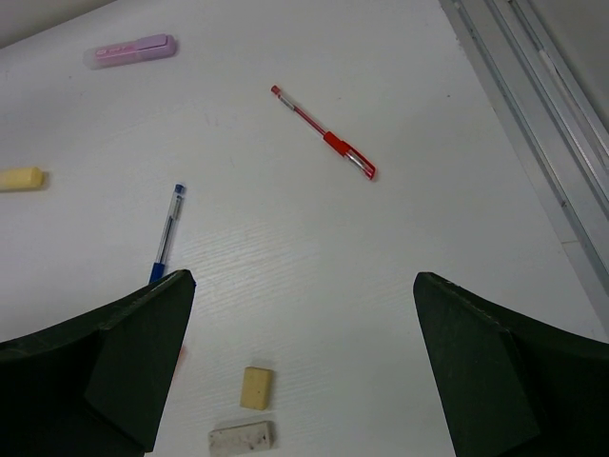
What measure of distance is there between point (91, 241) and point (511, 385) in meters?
0.42

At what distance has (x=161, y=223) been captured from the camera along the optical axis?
1.274 feet

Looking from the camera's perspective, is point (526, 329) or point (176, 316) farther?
point (176, 316)

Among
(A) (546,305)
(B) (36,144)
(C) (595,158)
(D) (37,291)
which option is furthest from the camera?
(B) (36,144)

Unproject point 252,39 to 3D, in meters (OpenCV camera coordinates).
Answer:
(-0.055, -0.213, 0.424)

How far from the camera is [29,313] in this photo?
15.46 inches

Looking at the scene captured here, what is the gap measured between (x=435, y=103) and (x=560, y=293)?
202 millimetres

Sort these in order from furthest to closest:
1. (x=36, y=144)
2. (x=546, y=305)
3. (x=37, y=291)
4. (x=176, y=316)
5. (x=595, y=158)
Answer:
(x=36, y=144) → (x=37, y=291) → (x=595, y=158) → (x=546, y=305) → (x=176, y=316)

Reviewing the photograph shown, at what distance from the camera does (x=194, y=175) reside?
39.5cm

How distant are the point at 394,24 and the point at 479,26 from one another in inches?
3.52

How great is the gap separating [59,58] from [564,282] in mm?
611

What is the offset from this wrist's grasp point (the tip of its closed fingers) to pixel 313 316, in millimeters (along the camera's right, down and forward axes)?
(11, 59, 186)

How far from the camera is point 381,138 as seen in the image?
0.36 meters

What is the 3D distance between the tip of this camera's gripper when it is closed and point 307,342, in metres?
0.20

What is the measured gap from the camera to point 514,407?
3.07 inches

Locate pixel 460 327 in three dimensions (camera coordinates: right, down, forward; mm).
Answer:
(45, 28, 105)

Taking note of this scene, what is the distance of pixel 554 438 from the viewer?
67 mm

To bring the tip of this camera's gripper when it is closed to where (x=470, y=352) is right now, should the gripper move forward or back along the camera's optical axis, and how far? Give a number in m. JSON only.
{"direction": "back", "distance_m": 0.051}

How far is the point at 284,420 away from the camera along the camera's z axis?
31.8 centimetres

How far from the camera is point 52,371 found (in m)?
0.07

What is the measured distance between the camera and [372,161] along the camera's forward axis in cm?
36.0

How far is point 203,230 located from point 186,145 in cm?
10.0

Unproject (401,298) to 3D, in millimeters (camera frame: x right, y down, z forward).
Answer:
(86, 62, 324)

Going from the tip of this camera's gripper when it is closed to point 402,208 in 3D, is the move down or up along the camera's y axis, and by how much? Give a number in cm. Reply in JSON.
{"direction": "up", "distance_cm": 3.7}

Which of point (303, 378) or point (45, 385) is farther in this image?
point (303, 378)

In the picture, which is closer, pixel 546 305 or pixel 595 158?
pixel 546 305

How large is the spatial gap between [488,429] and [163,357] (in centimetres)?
9.6
